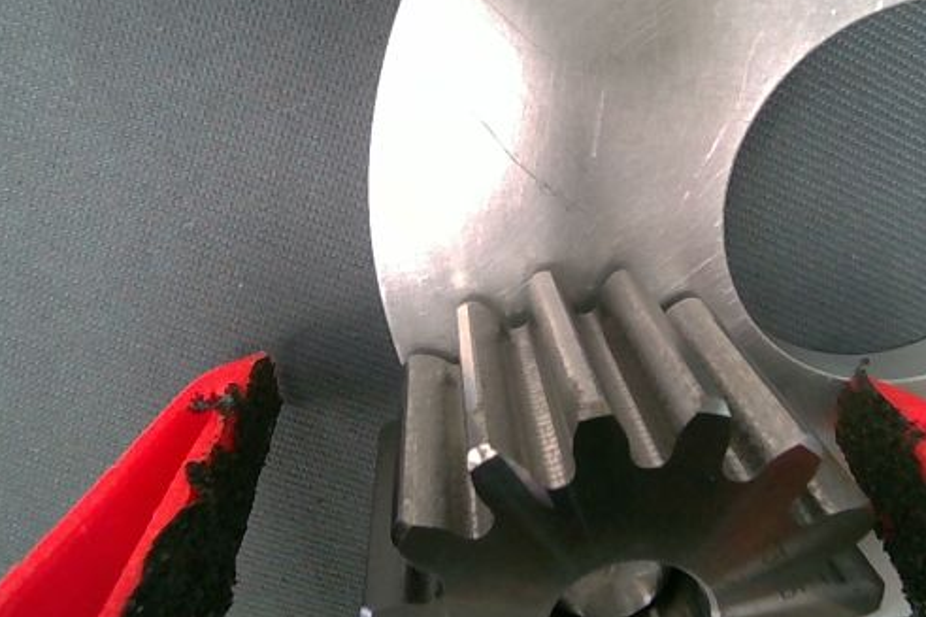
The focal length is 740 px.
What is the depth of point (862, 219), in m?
0.106
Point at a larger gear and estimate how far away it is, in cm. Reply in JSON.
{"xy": [602, 493], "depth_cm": 6.8}
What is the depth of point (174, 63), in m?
0.093
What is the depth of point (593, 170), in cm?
9.2
